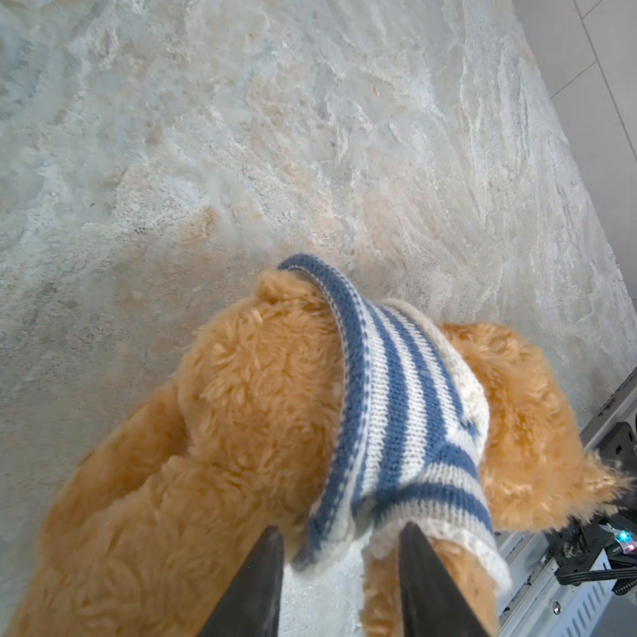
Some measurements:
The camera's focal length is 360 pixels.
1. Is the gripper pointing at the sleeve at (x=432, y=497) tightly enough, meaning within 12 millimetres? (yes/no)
no
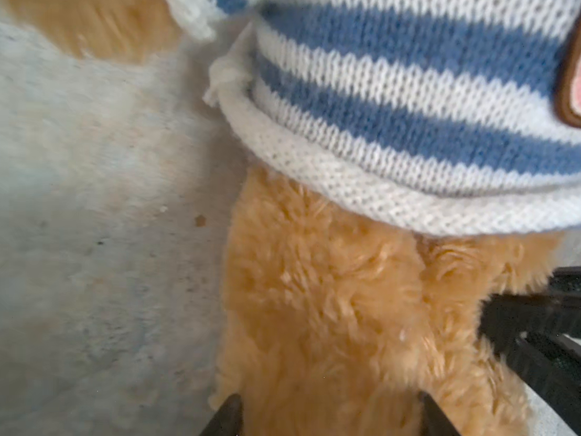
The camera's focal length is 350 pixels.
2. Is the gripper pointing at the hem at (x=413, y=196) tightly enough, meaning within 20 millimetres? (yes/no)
no
